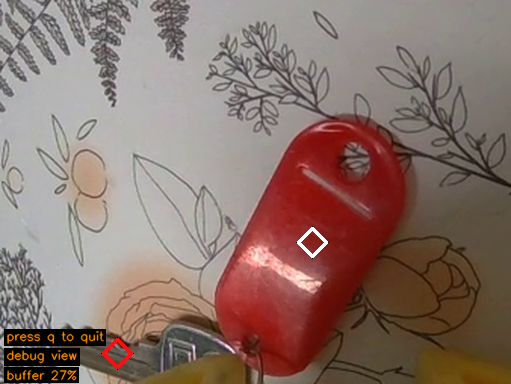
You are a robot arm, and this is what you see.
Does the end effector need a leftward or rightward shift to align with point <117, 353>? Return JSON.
{"estimate": "left"}
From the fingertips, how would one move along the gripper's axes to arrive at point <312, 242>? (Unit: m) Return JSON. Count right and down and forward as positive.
{"right_m": -0.003, "down_m": -0.018, "forward_m": 0.012}
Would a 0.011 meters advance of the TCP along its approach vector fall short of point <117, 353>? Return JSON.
{"estimate": true}
